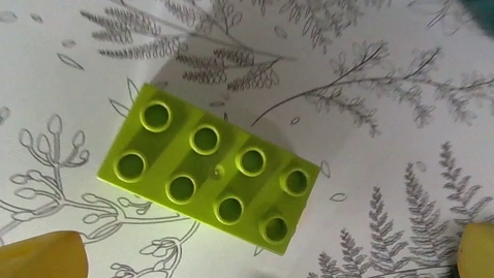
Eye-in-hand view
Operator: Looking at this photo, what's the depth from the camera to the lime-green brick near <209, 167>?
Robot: 12.3 cm.
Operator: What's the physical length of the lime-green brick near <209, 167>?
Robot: 6.2 cm.
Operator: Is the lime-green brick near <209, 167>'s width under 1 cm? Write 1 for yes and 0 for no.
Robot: 0
